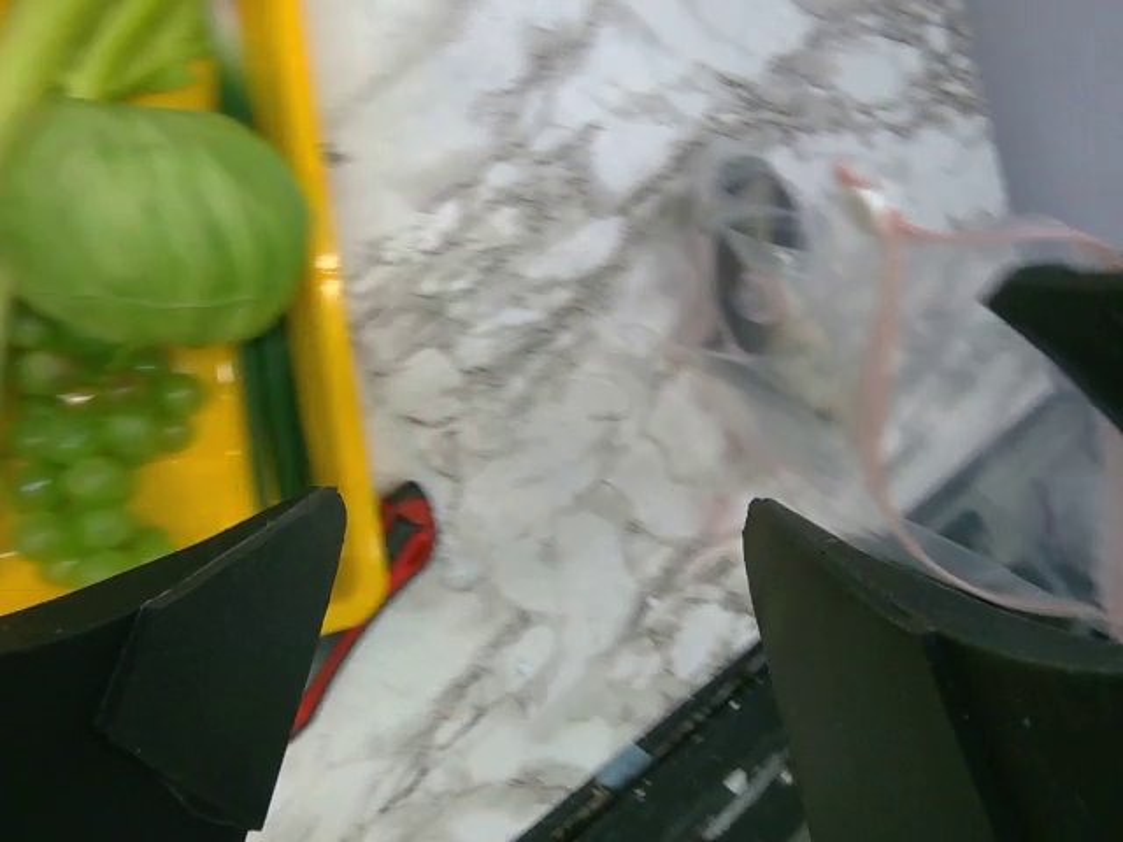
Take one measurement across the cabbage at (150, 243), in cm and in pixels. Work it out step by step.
True span ≈ 7.8 cm
Edge pixels: (142, 344), (161, 109)
Span in pixels = sqrt((161 - 142)^2 + (344 - 109)^2) = 236 px
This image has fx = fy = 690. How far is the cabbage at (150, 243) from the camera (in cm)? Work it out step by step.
Distance from the camera = focal length * true span / span in pixels = 690 * 7.8 / 236 = 22.8 cm
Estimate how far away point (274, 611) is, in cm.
11.5
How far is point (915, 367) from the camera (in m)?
0.558
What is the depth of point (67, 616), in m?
0.079
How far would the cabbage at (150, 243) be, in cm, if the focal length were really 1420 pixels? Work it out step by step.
Distance from the camera = focal length * true span / span in pixels = 1420 * 7.8 / 236 = 46.9 cm
